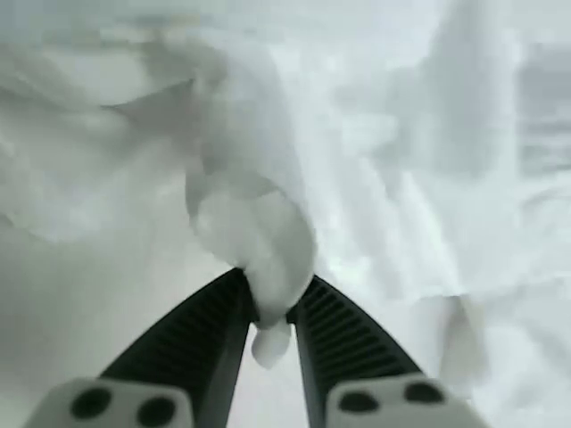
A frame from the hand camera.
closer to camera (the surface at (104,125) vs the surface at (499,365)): surface at (104,125)
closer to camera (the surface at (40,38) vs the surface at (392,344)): surface at (392,344)
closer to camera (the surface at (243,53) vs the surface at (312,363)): surface at (312,363)
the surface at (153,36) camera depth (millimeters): 146
